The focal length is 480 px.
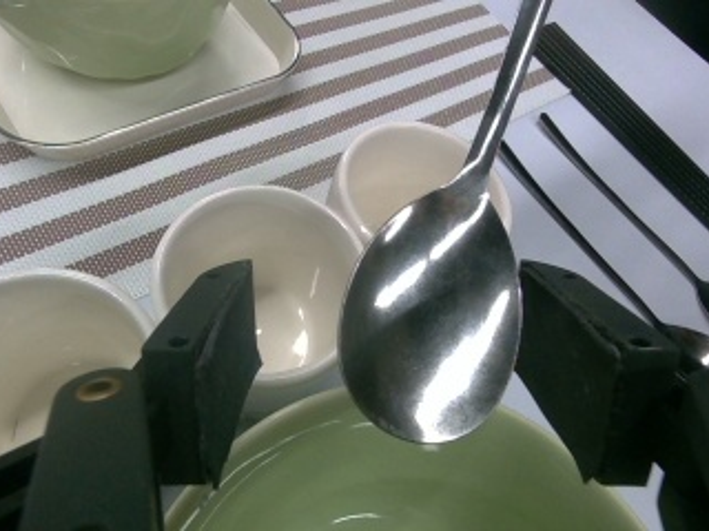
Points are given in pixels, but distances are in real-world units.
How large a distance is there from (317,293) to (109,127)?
0.129 metres

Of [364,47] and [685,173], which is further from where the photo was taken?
[685,173]

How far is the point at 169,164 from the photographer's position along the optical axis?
22.0 centimetres

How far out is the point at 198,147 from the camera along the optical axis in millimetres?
229

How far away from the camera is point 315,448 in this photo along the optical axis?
125mm

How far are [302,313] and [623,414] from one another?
5.44 inches

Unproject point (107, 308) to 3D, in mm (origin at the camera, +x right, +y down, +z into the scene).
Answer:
(-66, 12, 126)

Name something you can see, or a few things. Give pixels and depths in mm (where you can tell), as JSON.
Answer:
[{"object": "cups", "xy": [278, 266], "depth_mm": 182}, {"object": "spoon", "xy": [433, 321]}, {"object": "green bowl", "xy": [333, 474], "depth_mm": 137}]

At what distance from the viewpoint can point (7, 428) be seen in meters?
0.148

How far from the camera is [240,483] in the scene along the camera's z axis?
0.112 metres

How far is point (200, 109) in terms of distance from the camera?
0.222 metres

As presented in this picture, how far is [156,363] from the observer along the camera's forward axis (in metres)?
0.068

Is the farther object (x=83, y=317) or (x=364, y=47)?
(x=364, y=47)

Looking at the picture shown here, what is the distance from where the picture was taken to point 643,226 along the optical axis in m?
0.289

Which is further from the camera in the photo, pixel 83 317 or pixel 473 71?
pixel 473 71

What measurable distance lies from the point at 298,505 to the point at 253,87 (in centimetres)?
18.3

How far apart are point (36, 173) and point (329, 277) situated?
0.139 metres

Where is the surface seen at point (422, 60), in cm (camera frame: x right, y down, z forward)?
(4.2, -12.9, 30.3)
